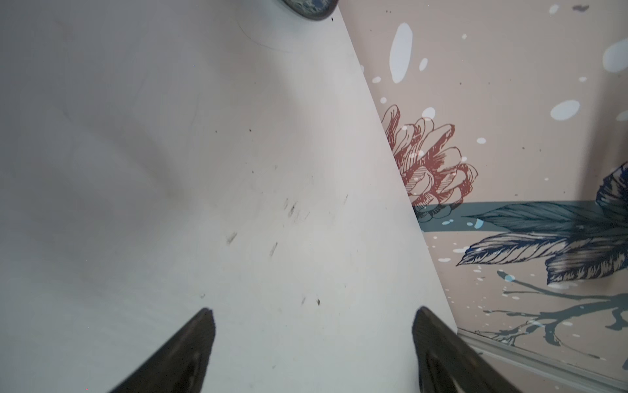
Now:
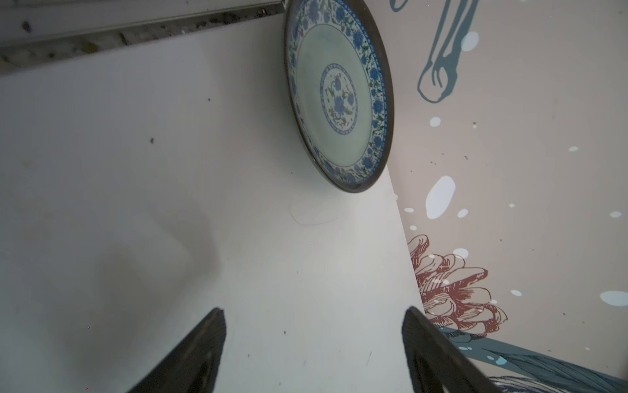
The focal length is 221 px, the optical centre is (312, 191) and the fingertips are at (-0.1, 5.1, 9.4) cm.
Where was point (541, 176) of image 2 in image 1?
out of view
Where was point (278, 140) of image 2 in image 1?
out of view
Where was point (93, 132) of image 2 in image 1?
out of view
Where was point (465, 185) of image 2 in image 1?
[421, 29]
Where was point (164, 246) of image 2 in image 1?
out of view
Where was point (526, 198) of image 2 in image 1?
[475, 28]
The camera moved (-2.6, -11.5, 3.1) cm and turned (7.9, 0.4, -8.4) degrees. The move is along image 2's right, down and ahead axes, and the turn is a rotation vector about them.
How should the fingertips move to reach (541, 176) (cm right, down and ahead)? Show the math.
Same point in image 1: out of view, so can't triangulate
Estimated depth ≈ 21.0 cm
Right of the camera = (x - centre x) * depth / focal length = (541 - 312) * 21.0 / 221 = 21.8 cm
Down from the camera = (y - centre y) * depth / focal length = (176 - 191) * 21.0 / 221 = -1.4 cm
Offset = (right, down, depth) - fingertips = (21.8, -1.4, 21.0) - (-0.1, 5.1, 9.4) = (21.9, -6.5, 11.6) cm
Between the fingers? no
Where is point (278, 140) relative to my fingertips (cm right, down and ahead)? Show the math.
Same point in image 1: out of view, so can't triangulate
Estimated depth ≈ 14.1 cm
Right of the camera ≈ -2.2 cm
Down from the camera ≈ -3.1 cm
Offset = (right, down, depth) - fingertips = (-2.2, -3.1, 14.1) - (-0.1, 5.1, 9.4) = (-2.1, -8.2, 4.7) cm
Between the fingers? no
